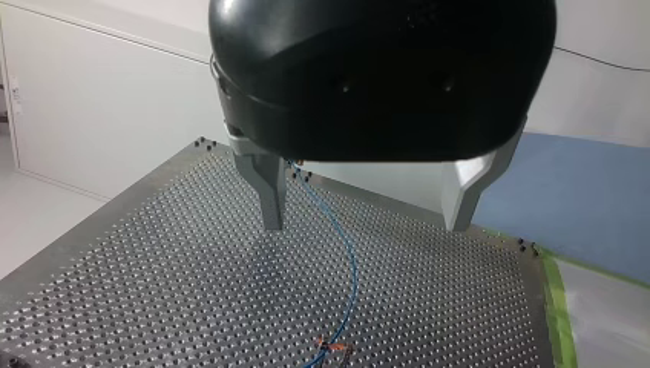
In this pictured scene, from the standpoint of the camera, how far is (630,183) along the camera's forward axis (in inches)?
49.41

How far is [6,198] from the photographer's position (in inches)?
71.40

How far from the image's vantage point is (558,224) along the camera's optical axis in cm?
115.6

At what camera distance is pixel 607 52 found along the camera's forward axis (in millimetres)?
1322

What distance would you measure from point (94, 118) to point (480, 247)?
145.5cm

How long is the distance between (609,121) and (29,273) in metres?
1.503

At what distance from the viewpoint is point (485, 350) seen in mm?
726

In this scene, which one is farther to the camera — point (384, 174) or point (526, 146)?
point (384, 174)

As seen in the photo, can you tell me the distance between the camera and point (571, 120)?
143.4cm

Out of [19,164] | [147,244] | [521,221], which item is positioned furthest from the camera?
[19,164]

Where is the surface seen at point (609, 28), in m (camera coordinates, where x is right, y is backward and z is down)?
(0.774, -1.293, -0.472)

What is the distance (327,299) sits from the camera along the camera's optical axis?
0.740 metres

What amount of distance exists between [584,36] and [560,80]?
13.4cm

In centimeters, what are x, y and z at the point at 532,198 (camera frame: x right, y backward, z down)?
(53.0, -122.3, 0.0)

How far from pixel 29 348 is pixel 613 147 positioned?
57.14 inches

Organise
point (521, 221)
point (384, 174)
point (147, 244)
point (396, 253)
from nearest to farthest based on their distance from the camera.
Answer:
point (147, 244) < point (396, 253) < point (521, 221) < point (384, 174)

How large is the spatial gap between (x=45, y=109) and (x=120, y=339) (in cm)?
151.2

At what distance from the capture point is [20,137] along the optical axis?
6.101ft

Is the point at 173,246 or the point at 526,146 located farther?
the point at 526,146

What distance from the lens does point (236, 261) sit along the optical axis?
0.770 m

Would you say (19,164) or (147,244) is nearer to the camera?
(147,244)

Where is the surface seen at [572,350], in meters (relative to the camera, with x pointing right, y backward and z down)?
(0.400, -0.772, 0.251)

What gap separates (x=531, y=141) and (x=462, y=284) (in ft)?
2.314
